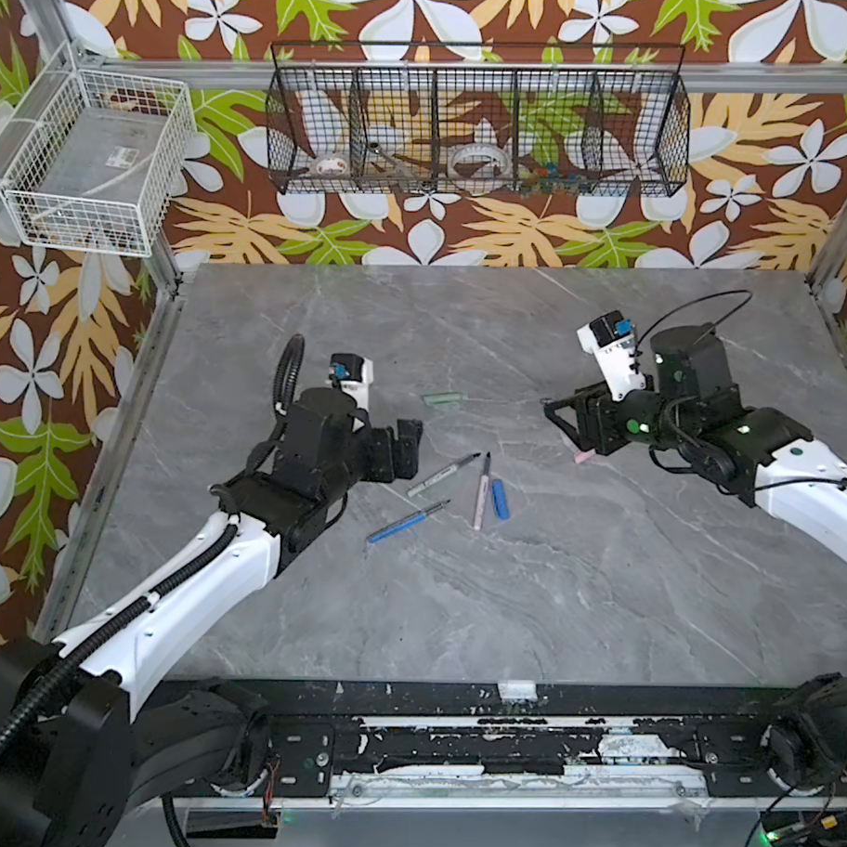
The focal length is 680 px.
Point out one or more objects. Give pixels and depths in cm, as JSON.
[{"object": "pink pen", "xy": [481, 513], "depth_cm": 94.0}, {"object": "black base rail", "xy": [329, 739], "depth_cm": 76.7}, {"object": "blue pen cap", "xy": [499, 489], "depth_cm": 96.3}]
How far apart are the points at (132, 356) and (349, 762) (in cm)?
73.7
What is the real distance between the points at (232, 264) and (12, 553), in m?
0.594
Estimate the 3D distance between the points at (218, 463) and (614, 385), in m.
0.598
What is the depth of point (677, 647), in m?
0.837
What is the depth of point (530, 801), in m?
0.742
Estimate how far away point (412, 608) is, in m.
0.868
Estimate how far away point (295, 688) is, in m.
0.822
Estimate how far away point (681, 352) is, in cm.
64.0
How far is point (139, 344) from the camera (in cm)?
118.7
